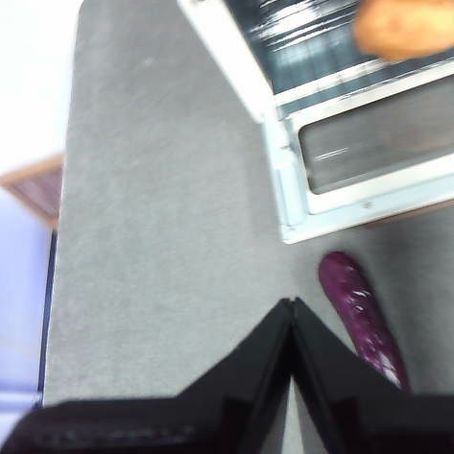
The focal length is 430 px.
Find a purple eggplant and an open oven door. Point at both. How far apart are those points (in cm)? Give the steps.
Purple eggplant: at (362, 321), depth ≈ 37.3 cm
Open oven door: at (427, 137), depth ≈ 46.2 cm
Gap across the image ≈ 19.3 cm
Depth gap = 46.2 − 37.3 = 8.9 cm
Distance = √(gap across the image² + depth gap²) = √(19.3² + 8.9²) = 21.3 cm
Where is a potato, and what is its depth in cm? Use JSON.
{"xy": [410, 22], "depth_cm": 34.3}
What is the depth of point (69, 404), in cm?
5.7
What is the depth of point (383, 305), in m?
0.413
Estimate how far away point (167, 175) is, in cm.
55.5
